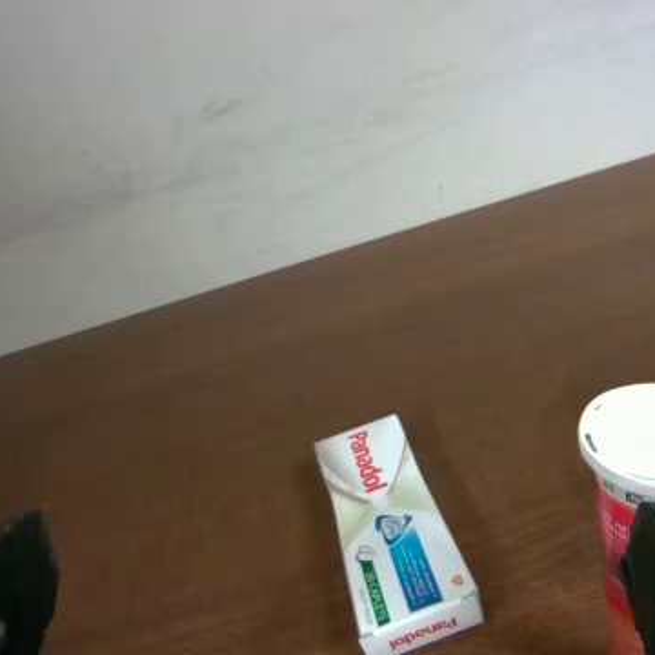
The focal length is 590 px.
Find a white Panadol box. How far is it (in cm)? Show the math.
Pixel: (410, 581)
Opposite edges: (345, 552), (441, 518)
Span in pixels = √((441 − 345)² + (552 − 518)²) = 102 px
Actual span ≈ 4.7 cm
Distance = focal length × actual span ÷ span in pixels = 590 × 4.7 ÷ 102 = 27.2 cm
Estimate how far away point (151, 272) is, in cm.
62.2
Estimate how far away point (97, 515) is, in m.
0.382
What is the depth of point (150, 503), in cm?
37.9
